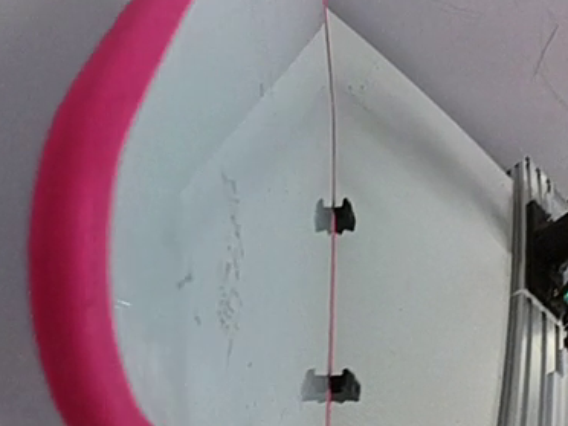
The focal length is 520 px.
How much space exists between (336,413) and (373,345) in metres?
0.074

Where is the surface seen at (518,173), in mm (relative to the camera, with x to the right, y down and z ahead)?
(376, -64, 775)

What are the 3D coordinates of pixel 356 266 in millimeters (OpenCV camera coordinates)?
(63, 46, 448)

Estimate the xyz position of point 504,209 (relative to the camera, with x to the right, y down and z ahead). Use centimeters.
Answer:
(31.0, -0.4, 68.8)

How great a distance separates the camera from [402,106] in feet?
2.221

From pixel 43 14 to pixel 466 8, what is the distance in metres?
0.570

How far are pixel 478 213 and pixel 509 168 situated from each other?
218mm

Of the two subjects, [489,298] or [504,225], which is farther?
[504,225]

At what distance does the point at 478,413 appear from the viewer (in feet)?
1.419

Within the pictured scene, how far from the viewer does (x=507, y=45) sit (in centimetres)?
69.5

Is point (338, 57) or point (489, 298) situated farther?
point (338, 57)

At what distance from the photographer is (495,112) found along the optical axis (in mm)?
758

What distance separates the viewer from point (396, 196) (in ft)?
1.786

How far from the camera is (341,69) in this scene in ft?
2.087

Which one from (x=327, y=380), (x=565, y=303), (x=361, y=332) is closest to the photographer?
(x=327, y=380)

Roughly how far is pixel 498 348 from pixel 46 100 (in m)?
0.486

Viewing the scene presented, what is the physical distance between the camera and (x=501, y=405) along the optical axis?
0.456 meters

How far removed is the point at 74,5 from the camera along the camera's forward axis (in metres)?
0.433

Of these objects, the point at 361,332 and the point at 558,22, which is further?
the point at 558,22

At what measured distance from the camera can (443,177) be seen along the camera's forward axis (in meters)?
0.630

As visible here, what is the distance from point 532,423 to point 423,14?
571mm

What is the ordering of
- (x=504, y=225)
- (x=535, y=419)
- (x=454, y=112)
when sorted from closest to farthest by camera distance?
(x=535, y=419), (x=504, y=225), (x=454, y=112)

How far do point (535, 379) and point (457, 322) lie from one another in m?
0.121
